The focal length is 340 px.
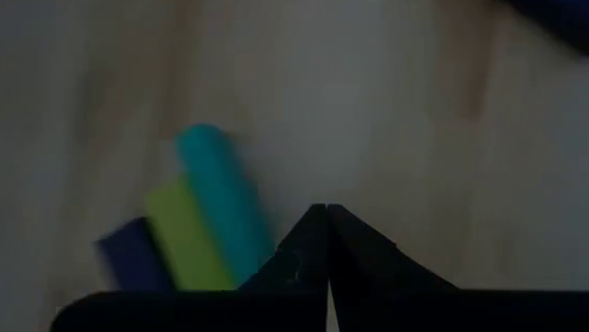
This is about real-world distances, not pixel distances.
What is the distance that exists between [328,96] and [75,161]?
0.435 feet

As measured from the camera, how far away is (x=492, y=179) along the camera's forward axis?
13.2cm

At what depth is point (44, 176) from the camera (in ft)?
0.582

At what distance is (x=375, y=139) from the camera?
5.61 inches

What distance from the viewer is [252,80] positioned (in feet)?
0.513

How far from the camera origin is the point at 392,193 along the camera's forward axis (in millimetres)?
140

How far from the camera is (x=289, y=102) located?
15.2cm

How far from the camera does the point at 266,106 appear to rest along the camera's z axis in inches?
6.06

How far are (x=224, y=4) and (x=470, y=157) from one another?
130 mm

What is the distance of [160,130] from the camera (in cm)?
16.5

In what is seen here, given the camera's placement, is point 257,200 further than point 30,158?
No

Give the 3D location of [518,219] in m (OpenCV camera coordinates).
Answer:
(0.085, 0.020, 0.129)

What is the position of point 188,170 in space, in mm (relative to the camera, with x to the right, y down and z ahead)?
(-45, 2, 143)

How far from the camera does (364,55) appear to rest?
0.146 meters

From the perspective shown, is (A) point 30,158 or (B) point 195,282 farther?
(A) point 30,158

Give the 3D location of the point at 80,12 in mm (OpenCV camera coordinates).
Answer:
(-115, -83, 181)

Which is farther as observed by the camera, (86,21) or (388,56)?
(86,21)

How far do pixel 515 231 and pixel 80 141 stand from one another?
0.664ft

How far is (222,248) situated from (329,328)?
0.179 ft

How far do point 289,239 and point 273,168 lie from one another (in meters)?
0.075
